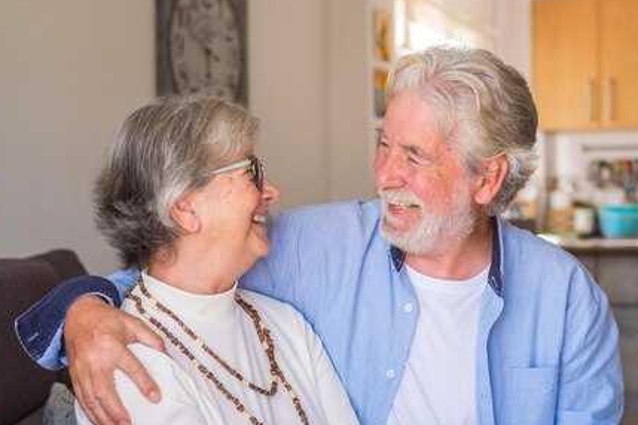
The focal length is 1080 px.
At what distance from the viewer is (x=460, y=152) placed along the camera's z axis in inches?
84.7

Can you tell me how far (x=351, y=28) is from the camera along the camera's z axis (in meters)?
5.69

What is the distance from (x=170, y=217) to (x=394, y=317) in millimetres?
553

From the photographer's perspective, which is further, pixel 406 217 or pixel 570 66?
pixel 570 66

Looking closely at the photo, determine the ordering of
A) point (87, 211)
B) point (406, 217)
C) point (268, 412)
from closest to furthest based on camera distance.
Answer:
1. point (268, 412)
2. point (406, 217)
3. point (87, 211)

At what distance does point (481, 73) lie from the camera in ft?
7.04

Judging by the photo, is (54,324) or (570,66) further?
(570,66)

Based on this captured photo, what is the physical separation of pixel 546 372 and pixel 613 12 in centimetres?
538

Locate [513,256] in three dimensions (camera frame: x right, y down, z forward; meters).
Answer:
(0.39, 0.09, 2.18)

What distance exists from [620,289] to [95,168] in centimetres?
239

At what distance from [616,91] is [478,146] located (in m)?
5.11

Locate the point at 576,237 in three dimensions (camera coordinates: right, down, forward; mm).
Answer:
(1709, 163, 7118)

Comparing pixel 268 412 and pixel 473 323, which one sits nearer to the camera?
pixel 268 412

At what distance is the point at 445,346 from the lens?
2128 mm

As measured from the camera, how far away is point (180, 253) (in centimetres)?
182

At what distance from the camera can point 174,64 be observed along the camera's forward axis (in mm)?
4367

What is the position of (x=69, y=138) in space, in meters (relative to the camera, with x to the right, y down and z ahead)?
(-0.84, -0.25, 3.69)

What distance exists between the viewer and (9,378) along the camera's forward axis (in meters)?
2.01

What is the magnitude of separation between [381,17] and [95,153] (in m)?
2.41

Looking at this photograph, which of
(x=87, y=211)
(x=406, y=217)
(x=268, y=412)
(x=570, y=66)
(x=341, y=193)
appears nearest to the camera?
(x=268, y=412)

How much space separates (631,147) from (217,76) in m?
3.72

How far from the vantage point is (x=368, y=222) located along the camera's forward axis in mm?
2244

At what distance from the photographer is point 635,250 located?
15.6 ft
